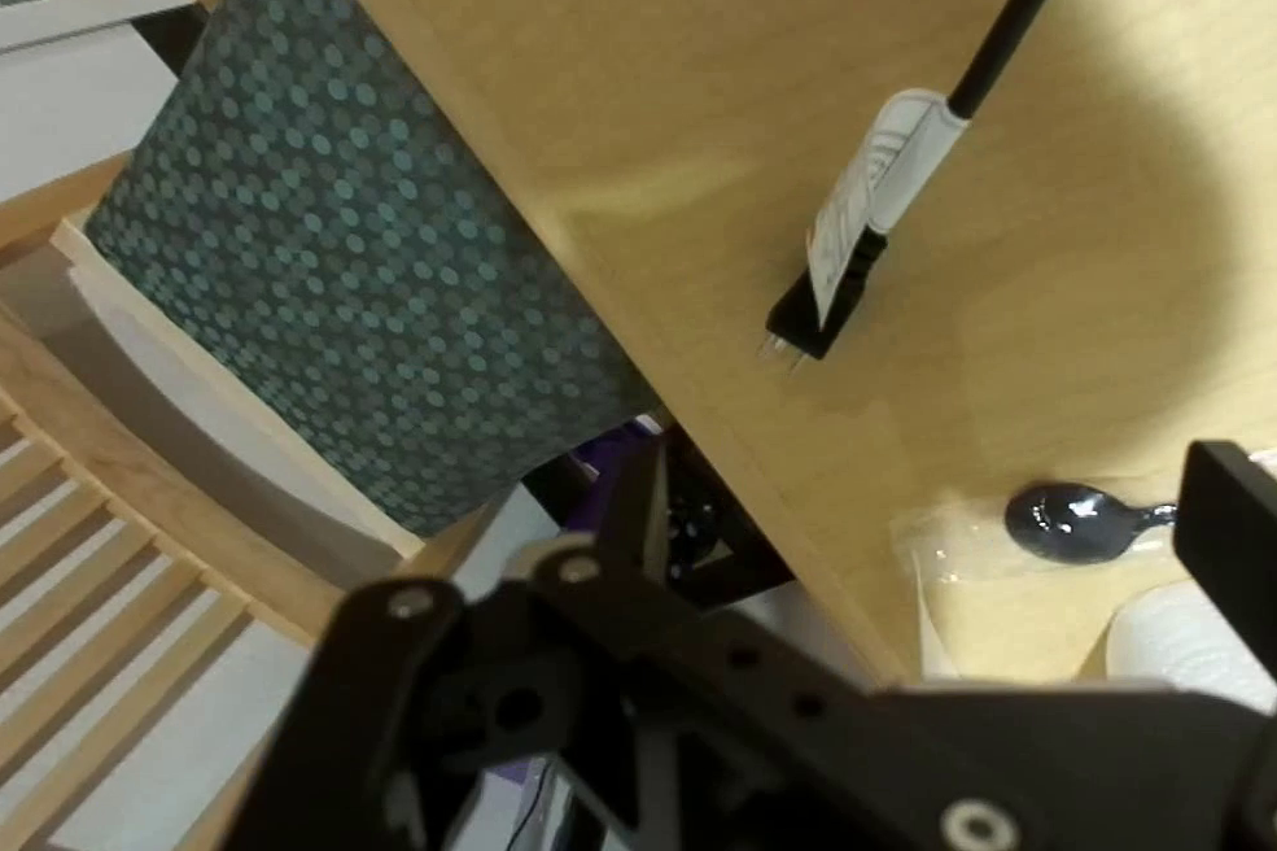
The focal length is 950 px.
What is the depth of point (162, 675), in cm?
79.7
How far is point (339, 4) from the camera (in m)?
0.608
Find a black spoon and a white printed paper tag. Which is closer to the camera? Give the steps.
Black spoon: at (1070, 522), depth ≈ 34.2 cm
White printed paper tag: at (839, 226), depth ≈ 31.0 cm
Compare the depths: 31.0 < 34.2
Answer: white printed paper tag
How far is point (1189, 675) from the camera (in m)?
0.330
